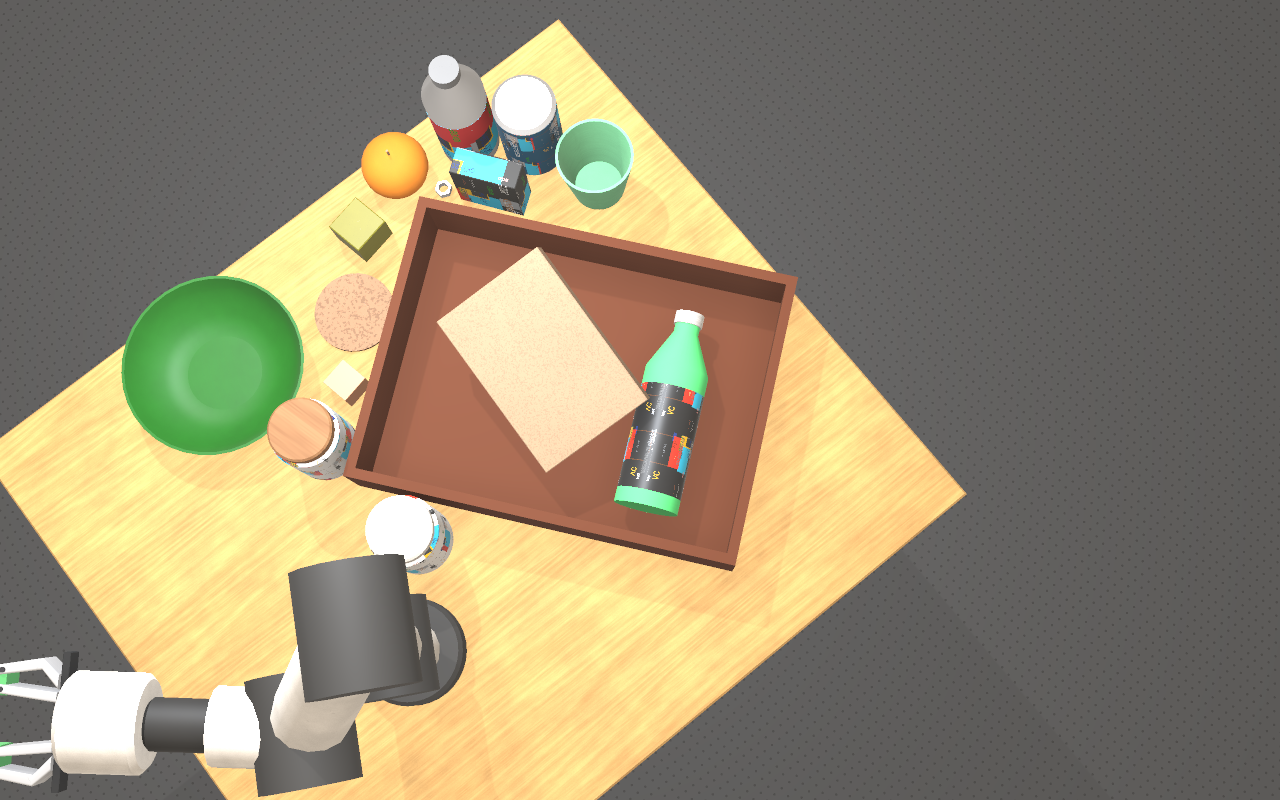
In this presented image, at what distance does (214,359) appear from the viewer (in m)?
1.491

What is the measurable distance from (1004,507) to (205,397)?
1.222 m

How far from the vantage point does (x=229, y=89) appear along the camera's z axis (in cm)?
230.3

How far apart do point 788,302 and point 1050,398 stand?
0.901 metres

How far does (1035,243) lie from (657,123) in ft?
2.084

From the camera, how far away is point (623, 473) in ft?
4.615

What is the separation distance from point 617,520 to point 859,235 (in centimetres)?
94.6

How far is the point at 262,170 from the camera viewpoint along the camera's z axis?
2273 mm

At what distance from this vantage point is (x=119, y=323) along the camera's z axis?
7.312ft

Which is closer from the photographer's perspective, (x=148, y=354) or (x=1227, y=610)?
(x=148, y=354)

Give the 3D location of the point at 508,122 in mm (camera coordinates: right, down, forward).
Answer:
(-133, -280, 1409)

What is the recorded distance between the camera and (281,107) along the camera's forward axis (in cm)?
229.4

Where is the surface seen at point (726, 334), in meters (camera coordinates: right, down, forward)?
(0.092, -0.070, 1.483)

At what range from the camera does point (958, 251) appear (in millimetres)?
2216

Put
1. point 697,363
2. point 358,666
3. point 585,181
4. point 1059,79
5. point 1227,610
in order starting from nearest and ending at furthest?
point 358,666 < point 697,363 < point 585,181 < point 1227,610 < point 1059,79

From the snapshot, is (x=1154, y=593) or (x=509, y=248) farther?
(x=1154, y=593)

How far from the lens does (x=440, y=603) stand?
143.8 cm
